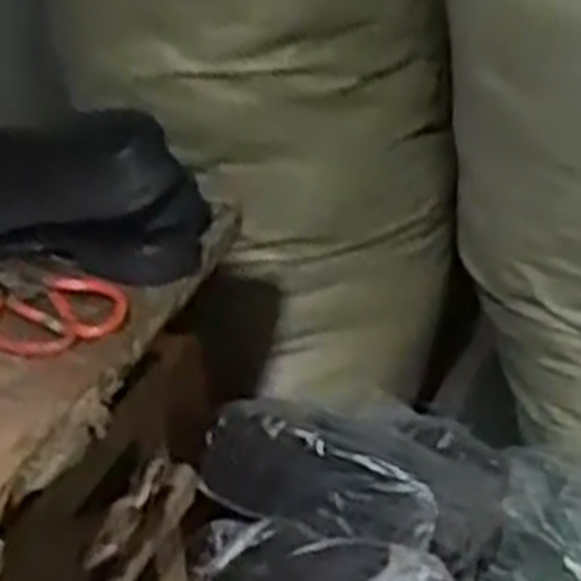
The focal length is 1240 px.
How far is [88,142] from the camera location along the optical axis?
1120mm

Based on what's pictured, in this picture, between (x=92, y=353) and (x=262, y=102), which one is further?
(x=262, y=102)

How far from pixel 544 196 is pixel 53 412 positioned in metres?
0.718

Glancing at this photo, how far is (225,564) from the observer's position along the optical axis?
4.093 feet

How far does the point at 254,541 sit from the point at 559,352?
1.590 feet

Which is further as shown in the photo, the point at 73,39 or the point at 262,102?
the point at 73,39

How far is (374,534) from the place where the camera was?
1.136 metres

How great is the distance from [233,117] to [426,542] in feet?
1.817

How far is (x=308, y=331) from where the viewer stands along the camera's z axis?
62.92 inches

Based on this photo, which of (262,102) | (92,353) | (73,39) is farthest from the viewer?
(73,39)

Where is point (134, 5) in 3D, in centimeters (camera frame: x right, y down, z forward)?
(-16.9, -31.0, 143.2)

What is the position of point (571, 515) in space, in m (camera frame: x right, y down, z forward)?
(0.311, 0.249, 1.341)

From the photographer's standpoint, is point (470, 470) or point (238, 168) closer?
point (470, 470)

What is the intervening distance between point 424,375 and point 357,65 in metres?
0.452

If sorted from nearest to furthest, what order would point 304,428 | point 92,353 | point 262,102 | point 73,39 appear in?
point 92,353 → point 304,428 → point 262,102 → point 73,39

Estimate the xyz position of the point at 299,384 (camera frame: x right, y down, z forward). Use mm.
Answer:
(12, 121, 1610)

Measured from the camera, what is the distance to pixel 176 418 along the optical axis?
1.337 meters

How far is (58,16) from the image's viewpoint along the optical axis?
1.636m

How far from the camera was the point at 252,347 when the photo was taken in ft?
5.186

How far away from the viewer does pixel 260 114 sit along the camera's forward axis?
144.5 cm

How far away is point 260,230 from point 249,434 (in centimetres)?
33.4

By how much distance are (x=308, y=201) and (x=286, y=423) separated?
14.11 inches

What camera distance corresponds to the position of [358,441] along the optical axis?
125.9 cm
